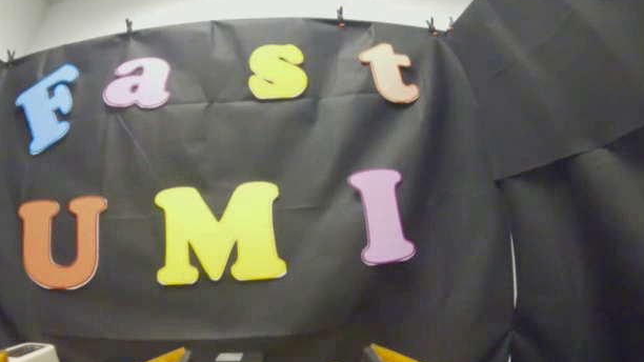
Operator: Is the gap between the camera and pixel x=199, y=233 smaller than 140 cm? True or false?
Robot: True
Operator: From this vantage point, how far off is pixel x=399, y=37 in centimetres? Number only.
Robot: 122.0
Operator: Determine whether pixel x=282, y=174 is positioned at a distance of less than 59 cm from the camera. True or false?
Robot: False
